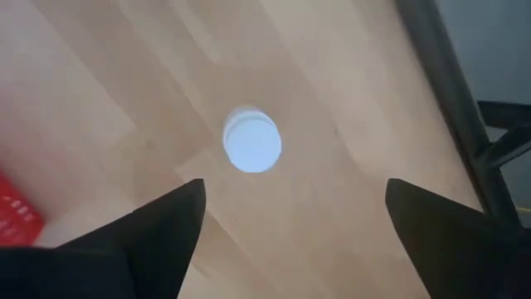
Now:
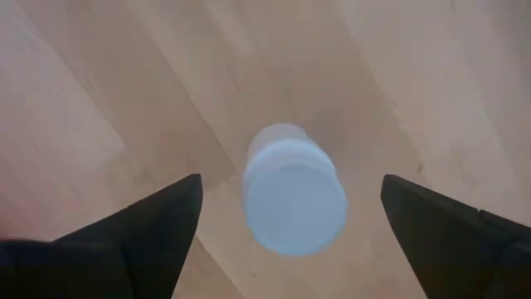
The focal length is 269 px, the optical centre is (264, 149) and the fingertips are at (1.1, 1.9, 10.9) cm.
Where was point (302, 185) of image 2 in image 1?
[258, 134]
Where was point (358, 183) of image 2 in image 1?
[296, 141]
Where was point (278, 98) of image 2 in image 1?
[240, 88]
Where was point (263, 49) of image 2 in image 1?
[229, 54]
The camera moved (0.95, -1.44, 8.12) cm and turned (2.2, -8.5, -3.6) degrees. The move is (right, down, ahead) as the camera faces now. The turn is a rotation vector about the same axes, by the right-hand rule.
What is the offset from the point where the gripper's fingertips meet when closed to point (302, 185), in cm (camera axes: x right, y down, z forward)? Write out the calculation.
In image 1: (258, 134)
Lens distortion: small
With the camera's turn undone = (258, 134) rotated by (-2.2, 8.5, 3.6) degrees = (299, 145)
Shift in y = 145 - 185 = -40 px
Pixels from centre = 145 - 149 = -4 px
Depth = (focal length × move down - pixels from centre × move ahead) / shift = (269 × (-1.44) - (-4) × 8.12) / (-40) = (-387.36 - (-32.48)) / (-40) = -354.88 / (-40) = 8.9 cm
Right of the camera = (x - centre x) × depth / focal length = (302 - 264) × 8.9 / 269 = 1.3 cm
Down from the camera = (y - centre y) × depth / focal length = (185 - 149) × 8.9 / 269 = 1.2 cm
Offset = (right, down, depth) - fingertips = (1.3, 1.2, 8.9) - (1.1, 1.9, 10.9) = (0.2, -0.7, -2.0) cm
Between the fingers? maybe
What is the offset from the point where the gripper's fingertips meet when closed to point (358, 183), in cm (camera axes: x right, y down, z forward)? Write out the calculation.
In image 1: (296, 141)
Lens distortion: small
With the camera's turn undone = (296, 141) rotated by (-2.2, 8.5, 3.6) degrees = (338, 155)
Shift in y = 155 - 183 = -28 px
Pixels from centre = 155 - 149 = 6 px
Depth = (focal length × move down - pixels from centre × move ahead) / shift = (269 × (-1.44) - 6 × 8.12) / (-28) = (-387.36 - 48.72) / (-28) = -436.08 / (-28) = 15.6 cm
Right of the camera = (x - centre x) × depth / focal length = (358 - 264) × 15.6 / 269 = 5.5 cm
Down from the camera = (y - centre y) × depth / focal length = (183 - 149) × 15.6 / 269 = 2.0 cm
Offset = (right, down, depth) - fingertips = (5.5, 2.0, 15.6) - (1.1, 1.9, 10.9) = (4.4, 0.1, 4.7) cm
Between the fingers? no
